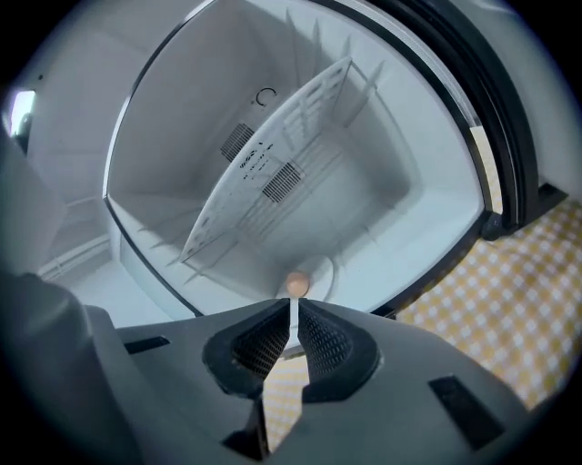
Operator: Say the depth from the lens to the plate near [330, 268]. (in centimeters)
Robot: about 22.1 cm
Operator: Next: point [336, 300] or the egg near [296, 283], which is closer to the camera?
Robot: point [336, 300]
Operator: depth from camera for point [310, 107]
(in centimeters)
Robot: about 13.4 cm
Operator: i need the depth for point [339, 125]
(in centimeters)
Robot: about 22.1 cm
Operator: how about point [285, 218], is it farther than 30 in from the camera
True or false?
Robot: false
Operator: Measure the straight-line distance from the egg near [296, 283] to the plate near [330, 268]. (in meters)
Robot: about 0.063 m
